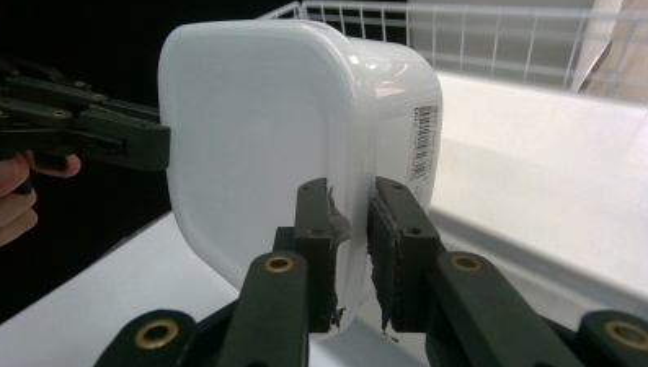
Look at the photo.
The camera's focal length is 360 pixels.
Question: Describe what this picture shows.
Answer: A black gripper holds the rim of a white plastic container with rounded corners while a second gripper, with a hand behind it, touches it from the left, and a white wire rack stands in the background.

Question: Camera distance of the spot at pixel (562,219) (inches)? No need to be exact. Answer in JSON.
Answer: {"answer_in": 7}

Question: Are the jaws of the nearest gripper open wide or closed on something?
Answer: Closed on something

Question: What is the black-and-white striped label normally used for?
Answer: It is a barcode, normally scanned to identify a product.

